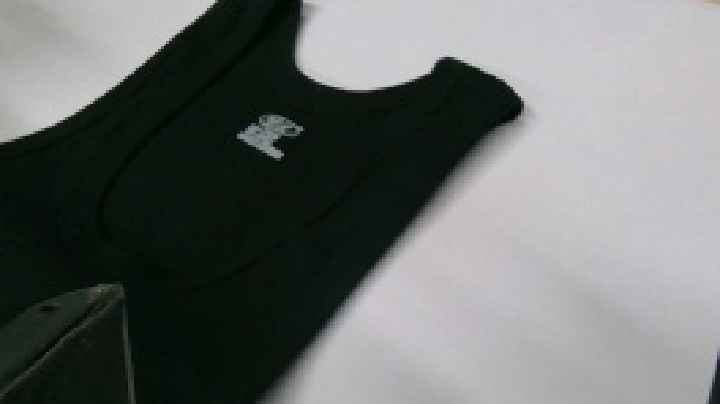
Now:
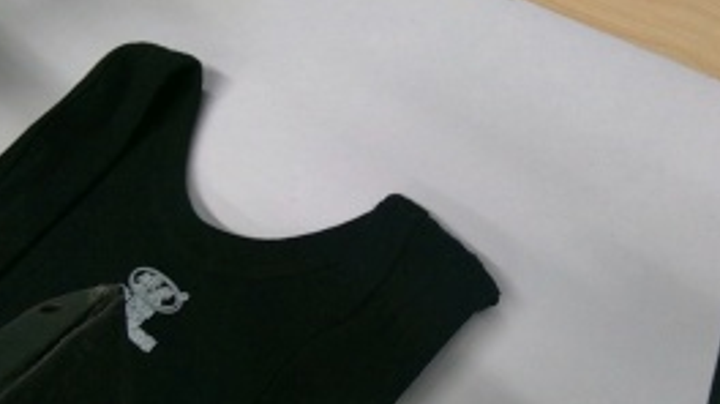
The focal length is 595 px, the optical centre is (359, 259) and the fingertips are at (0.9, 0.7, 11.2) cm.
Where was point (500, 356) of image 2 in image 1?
[515, 154]
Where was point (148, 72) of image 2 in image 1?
[261, 0]
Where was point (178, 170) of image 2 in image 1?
[288, 57]
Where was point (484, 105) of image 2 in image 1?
[506, 9]
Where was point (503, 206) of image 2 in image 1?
[521, 64]
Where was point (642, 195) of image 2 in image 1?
[619, 54]
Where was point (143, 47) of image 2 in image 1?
out of view
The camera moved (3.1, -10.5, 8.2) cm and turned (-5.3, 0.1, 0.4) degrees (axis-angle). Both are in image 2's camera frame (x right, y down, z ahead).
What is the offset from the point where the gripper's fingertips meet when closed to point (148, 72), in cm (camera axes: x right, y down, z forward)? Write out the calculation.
Same point in image 1: (261, 0)
Lens distortion: small
With the camera's turn undone = (261, 0) rotated by (5.3, -0.1, -0.4) degrees = (253, -68)
Disparity in y = -68 − 72 = -140 px
Pixels from centre = -68 − 259 = -327 px
Depth = (focal length × move down − pixels from centre × move ahead) ÷ disparity = (595 × (-10.5) − (-327) × 8.2) ÷ (-140) = (-6247.5 − (-2681.4)) ÷ (-140) = -3566.1 ÷ (-140) = 25.5 cm
Right of the camera = (x − centre x) × depth ÷ focal length = (148 − 359) × 25.5 ÷ 595 = -9.0 cm
Down from the camera = (y − centre y) × depth ÷ focal length = (72 − 259) × 25.5 ÷ 595 = -8.0 cm
From the fingertips = (right, down, depth) − fingertips = (-9.0, -8.0, 25.5) − (0.9, 0.7, 11.2) = (-9.9, -8.7, 14.3) cm
Between the fingers? no
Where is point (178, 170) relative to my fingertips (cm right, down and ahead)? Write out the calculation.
Same point in image 1: (288, 57)
Lens distortion: small
With the camera's turn undone = (288, 57) rotated by (5.3, -0.1, -0.4) degrees = (283, -6)
Disparity in y = -6 − 170 = -176 px
Pixels from centre = -6 − 259 = -265 px
Depth = (focal length × move down − pixels from centre × move ahead) ÷ disparity = (595 × (-10.5) − (-265) × 8.2) ÷ (-176) = (-6247.5 − (-2173)) ÷ (-176) = -4074.5 ÷ (-176) = 23.2 cm
Right of the camera = (x − centre x) × depth ÷ focal length = (178 − 359) × 23.2 ÷ 595 = -7.1 cm
Down from the camera = (y − centre y) × depth ÷ focal length = (170 − 259) × 23.2 ÷ 595 = -3.5 cm
From the fingertips = (right, down, depth) − fingertips = (-7.1, -3.5, 23.2) − (0.9, 0.7, 11.2) = (-8.0, -4.2, 12.0) cm
Between the fingers? no
